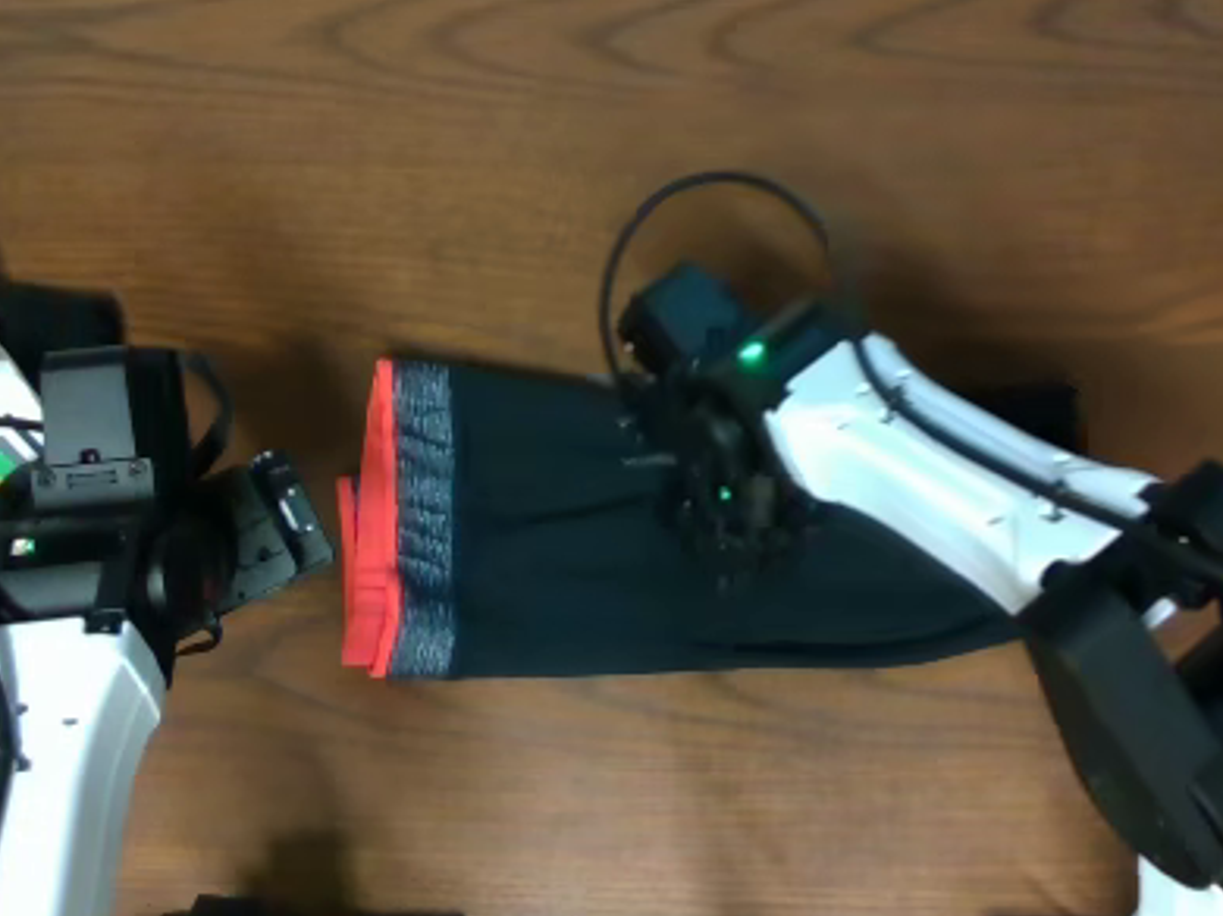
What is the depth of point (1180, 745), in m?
0.48
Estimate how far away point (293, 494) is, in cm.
74.8
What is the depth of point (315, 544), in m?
0.75
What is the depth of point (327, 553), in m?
0.75
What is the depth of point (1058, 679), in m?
0.49
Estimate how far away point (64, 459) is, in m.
0.60
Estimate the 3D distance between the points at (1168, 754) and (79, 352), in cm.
45.3
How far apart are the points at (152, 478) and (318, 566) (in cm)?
16.0
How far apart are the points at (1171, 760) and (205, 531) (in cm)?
43.6
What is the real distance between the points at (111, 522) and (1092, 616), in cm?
36.3
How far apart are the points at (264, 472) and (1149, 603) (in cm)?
45.1
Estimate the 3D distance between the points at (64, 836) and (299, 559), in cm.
28.4
